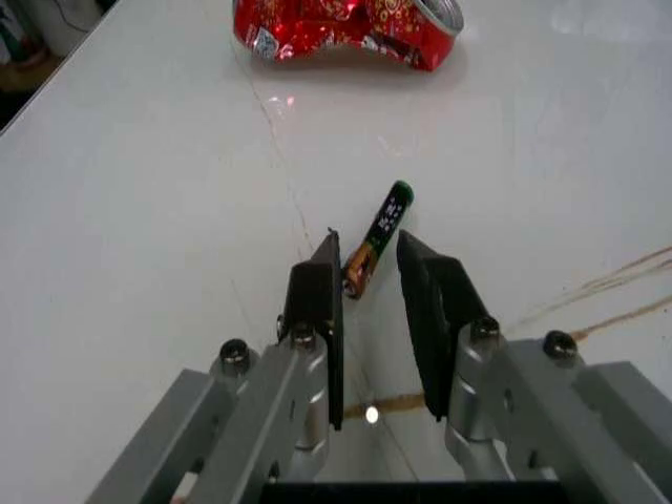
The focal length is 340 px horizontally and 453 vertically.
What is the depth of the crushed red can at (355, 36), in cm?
19.0
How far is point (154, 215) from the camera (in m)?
0.153
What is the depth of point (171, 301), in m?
0.129
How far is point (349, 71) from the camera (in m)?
0.193
